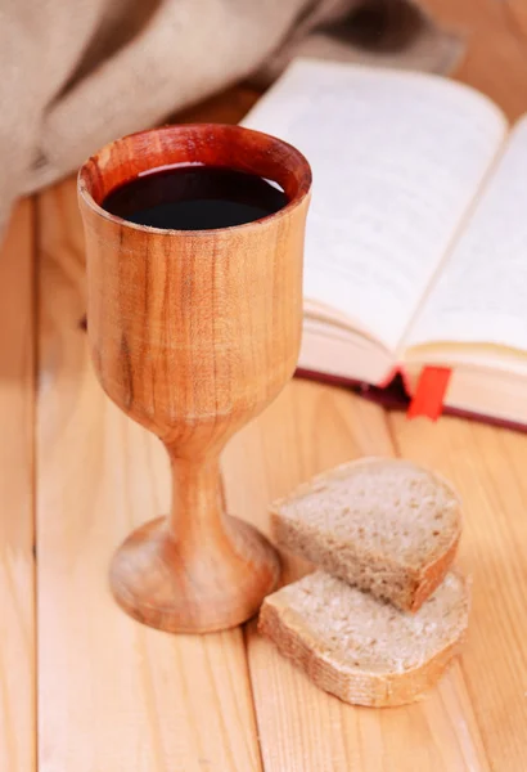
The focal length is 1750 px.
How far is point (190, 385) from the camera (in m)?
0.62
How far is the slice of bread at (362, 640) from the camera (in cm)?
67.9
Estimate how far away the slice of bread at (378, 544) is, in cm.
70.7
